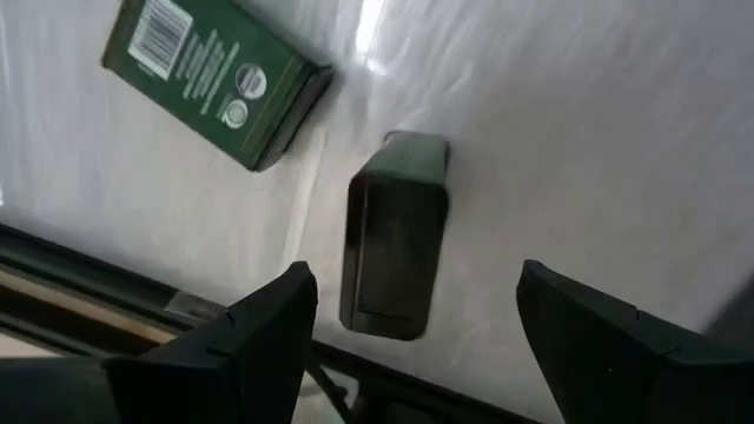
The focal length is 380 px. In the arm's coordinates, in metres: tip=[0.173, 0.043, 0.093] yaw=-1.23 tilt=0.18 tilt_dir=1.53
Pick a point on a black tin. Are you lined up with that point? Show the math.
Black tin: pixel (395, 237)
Where the gripper would land: (418, 264)
Offset right in the image ~ -0.007 m
Offset up in the image ~ 0.009 m
Image right, in the arm's axes = (cos(yaw), sin(yaw)) = (cos(-1.23), sin(-1.23)) = (0.334, -0.942)
Image up, in the arm's axes = (-sin(yaw), cos(yaw)) = (0.942, 0.334)
Move = offset right * image right + offset up * image up = -0.007 * (0.334, -0.942) + 0.009 * (0.942, 0.334) = (0.006, 0.010) m
New position = tip + move = (0.173, 0.043) + (0.006, 0.010) = (0.179, 0.053) m
Length of the move = sqrt(0.006**2 + 0.010**2) = 0.012 m
Lined up (within 0.02 m)? 0.012 < 0.02, so yes
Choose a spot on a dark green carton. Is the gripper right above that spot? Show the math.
Dark green carton: pixel (213, 75)
Where the gripper would land: (418, 264)
Offset right in the image ~ -0.096 m
Offset up in the image ~ 0.063 m
Image right, in the arm's axes = (cos(yaw), sin(yaw)) = (cos(-1.23), sin(-1.23)) = (0.334, -0.942)
Image up, in the arm's axes = (-sin(yaw), cos(yaw)) = (0.942, 0.334)
Move = offset right * image right + offset up * image up = -0.096 * (0.334, -0.942) + 0.063 * (0.942, 0.334) = (0.027, 0.111) m
New position = tip + move = (0.173, 0.043) + (0.027, 0.111) = (0.200, 0.154) m
Length of the move = sqrt(0.027**2 + 0.111**2) = 0.114 m
Lined up (within 0.02 m)? 0.114 >= 0.02, so no
